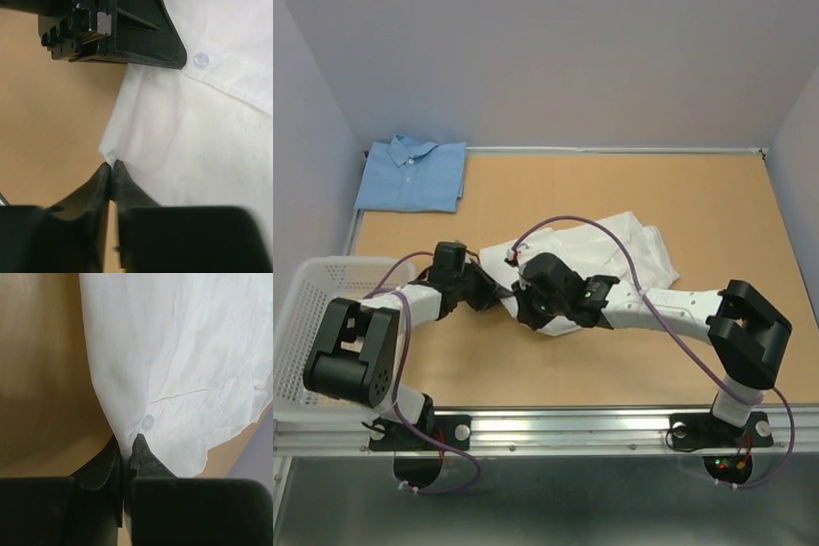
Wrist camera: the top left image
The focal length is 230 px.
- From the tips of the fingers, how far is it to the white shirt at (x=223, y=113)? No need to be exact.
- Around 99 millimetres, I'd say.
